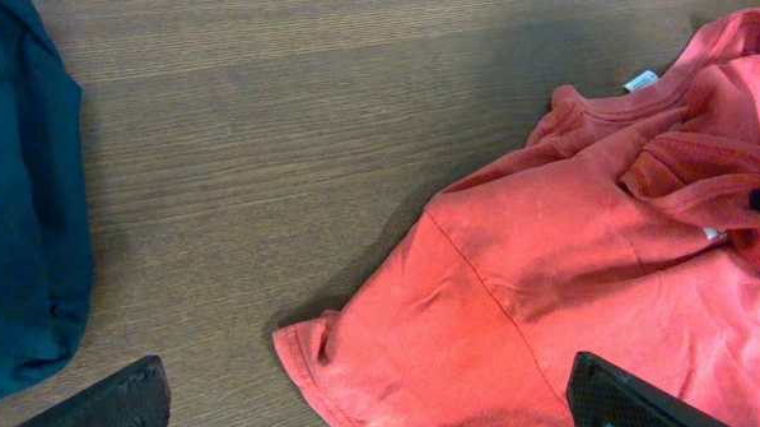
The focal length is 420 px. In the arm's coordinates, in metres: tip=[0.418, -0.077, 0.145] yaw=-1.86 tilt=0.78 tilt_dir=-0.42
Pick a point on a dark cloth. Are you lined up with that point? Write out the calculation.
Dark cloth: at (27, 240)
Where the gripper would land if lowered straight down: (335, 369)
Gap right in the picture ~ -0.158 m
Gap up in the picture ~ 0.060 m
Picture right, in the arm's axes = (cos(yaw), sin(yaw)) = (cos(-1.86), sin(-1.86)) = (-0.285, -0.958)
Picture up, in the arm's axes = (-sin(yaw), cos(yaw)) = (0.958, -0.285)
Move = gap right * picture right + gap up * picture up = -0.158 * (-0.285, -0.958) + 0.060 * (0.958, -0.285) = (0.103, 0.134) m
Target = tip + move = (0.418, -0.077) + (0.103, 0.134) = (0.521, 0.057) m
Distance to move = sqrt(0.103**2 + 0.134**2) = 0.169 m
Lined up (within 0.02 m)? 0.169 >= 0.02, so no
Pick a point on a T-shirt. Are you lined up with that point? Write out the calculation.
T-shirt: at (595, 249)
Where the gripper would land if lowered straight down: (335, 369)
Gap right in the picture ~ 0.172 m
Gap up in the picture ~ 0.078 m
Picture right, in the arm's axes = (cos(yaw), sin(yaw)) = (cos(-1.86), sin(-1.86)) = (-0.285, -0.958)
Picture up, in the arm's axes = (-sin(yaw), cos(yaw)) = (0.958, -0.285)
Move = gap right * picture right + gap up * picture up = 0.172 * (-0.285, -0.958) + 0.078 * (0.958, -0.285) = (0.026, -0.187) m
Target = tip + move = (0.418, -0.077) + (0.026, -0.187) = (0.444, -0.264) m
Distance to move = sqrt(0.026**2 + (-0.187)**2) = 0.189 m
Lined up (within 0.02 m)? 0.189 >= 0.02, so no
